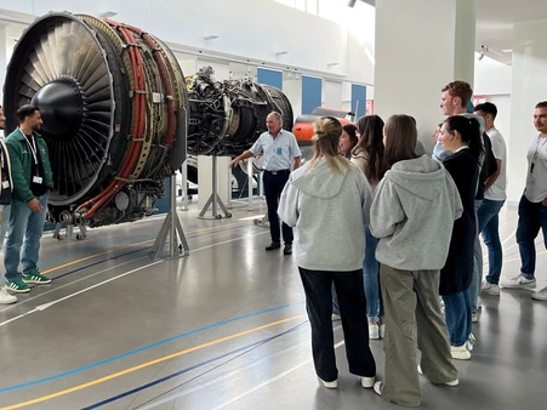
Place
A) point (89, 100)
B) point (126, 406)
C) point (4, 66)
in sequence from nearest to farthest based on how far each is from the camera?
point (126, 406) < point (89, 100) < point (4, 66)

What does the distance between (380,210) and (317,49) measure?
12.9 metres

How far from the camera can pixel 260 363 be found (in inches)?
128

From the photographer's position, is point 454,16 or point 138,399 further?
point 454,16

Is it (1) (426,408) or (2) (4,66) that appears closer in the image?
(1) (426,408)

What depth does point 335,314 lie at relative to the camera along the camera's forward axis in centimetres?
409

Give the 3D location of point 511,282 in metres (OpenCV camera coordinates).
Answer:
(2.13, 0.69, 5.01)

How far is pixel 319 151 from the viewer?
278 cm

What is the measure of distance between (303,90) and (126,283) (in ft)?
30.2

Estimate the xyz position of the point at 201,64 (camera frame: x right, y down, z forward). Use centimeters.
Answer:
(-147, -287, 1106)

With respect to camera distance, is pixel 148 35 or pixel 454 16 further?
pixel 148 35

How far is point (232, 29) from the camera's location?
11647 mm

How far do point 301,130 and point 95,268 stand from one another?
5.14 metres

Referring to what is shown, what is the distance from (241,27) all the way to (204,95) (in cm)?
507

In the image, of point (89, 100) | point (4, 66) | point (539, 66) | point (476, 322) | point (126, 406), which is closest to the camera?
point (126, 406)

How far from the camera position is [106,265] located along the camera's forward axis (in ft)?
19.1

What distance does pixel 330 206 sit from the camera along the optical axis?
2675 mm

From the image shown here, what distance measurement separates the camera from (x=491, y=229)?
467cm

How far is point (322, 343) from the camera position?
9.20ft

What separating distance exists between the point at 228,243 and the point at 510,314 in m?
3.81

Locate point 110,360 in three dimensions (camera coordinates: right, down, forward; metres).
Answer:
(-0.99, 0.95, 3.24)

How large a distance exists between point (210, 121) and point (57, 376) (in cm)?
505

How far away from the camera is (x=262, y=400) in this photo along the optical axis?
2765 millimetres
